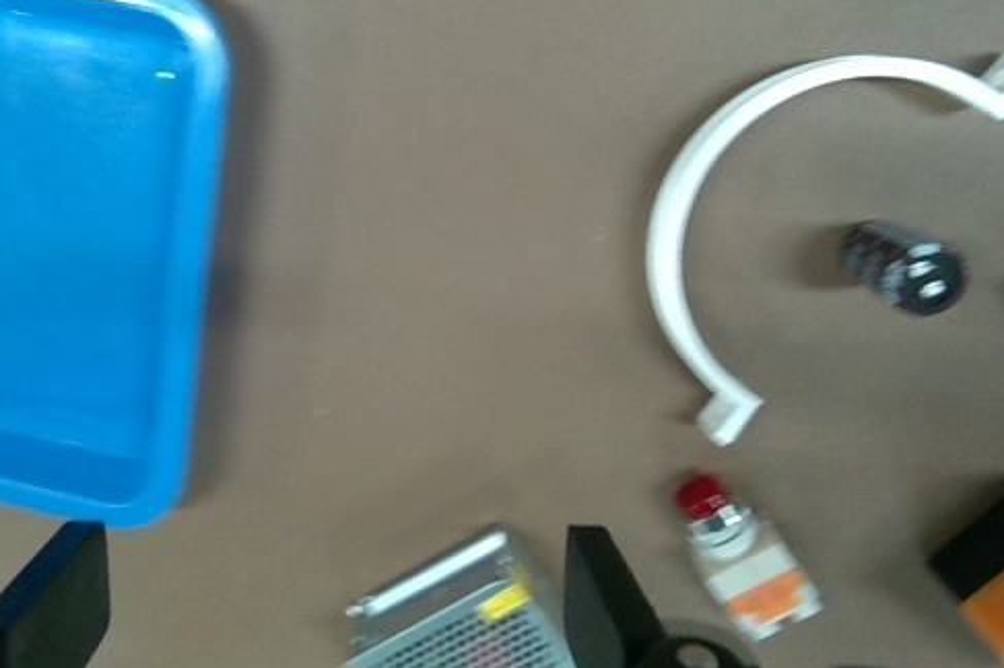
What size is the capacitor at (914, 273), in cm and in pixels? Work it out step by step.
True span ~ 5.1 cm
Edge pixels: (844, 238), (960, 296)
Span in the image = sqrt((960 - 844)**2 + (296 - 238)**2) = 130 px
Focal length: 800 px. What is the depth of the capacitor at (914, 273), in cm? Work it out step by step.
Depth = focal length * true span / span in the image = 800 * 5.1 / 130 = 31.4 cm
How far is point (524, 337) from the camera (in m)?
0.381
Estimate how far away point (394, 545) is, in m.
0.417
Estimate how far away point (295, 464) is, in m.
0.412
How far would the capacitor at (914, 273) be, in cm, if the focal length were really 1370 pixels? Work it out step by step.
Depth = focal length * true span / span in the image = 1370 * 5.1 / 130 = 53.7 cm
